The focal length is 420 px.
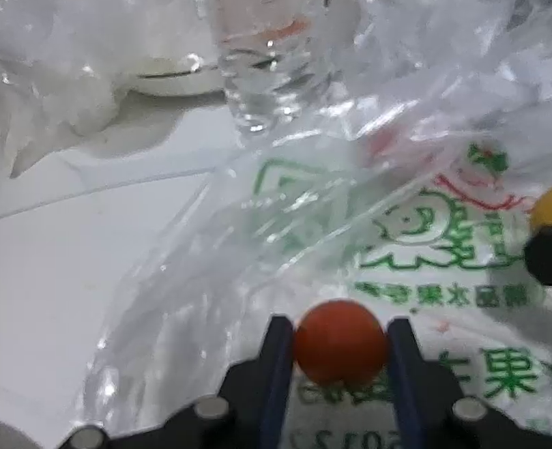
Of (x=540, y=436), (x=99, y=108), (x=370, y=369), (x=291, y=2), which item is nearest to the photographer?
(x=540, y=436)

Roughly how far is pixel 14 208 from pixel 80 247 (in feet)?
0.296

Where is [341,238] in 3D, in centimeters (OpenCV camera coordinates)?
(2.8, 0.6, 18.0)

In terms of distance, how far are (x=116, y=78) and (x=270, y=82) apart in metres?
0.128

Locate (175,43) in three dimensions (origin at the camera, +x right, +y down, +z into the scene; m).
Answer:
(-0.072, -0.123, 0.263)

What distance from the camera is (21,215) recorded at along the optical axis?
256 mm

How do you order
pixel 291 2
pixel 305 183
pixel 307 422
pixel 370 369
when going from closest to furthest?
pixel 370 369
pixel 307 422
pixel 305 183
pixel 291 2

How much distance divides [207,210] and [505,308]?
0.128 metres

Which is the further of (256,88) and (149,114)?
(149,114)

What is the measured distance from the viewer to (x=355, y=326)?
11.2 cm

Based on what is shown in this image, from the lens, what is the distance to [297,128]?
0.163 m

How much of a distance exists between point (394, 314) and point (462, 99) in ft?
0.293

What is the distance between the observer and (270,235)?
0.554 feet

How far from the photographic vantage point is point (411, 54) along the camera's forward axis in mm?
174

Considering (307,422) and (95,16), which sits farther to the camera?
(95,16)

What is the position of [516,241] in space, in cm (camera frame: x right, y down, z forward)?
(10.6, 0.7, 16.5)

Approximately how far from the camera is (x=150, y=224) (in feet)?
0.739

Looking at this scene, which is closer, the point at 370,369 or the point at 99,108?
the point at 370,369

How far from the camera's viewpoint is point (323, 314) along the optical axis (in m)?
0.117

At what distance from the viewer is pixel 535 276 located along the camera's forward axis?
99mm

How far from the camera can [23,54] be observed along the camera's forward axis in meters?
0.182

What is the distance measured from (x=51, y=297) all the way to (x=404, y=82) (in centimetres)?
20.3

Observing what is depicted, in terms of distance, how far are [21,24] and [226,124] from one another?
154mm
